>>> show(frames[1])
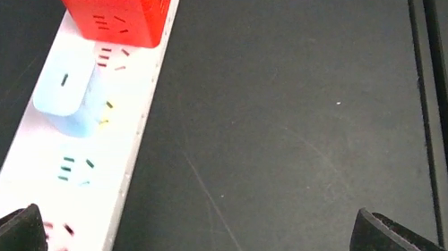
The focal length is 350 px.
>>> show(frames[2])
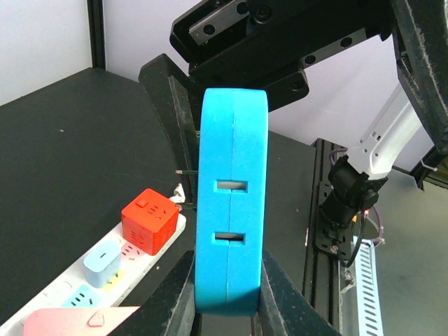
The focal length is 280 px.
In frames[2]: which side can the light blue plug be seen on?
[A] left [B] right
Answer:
A
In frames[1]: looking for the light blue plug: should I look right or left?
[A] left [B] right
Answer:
A
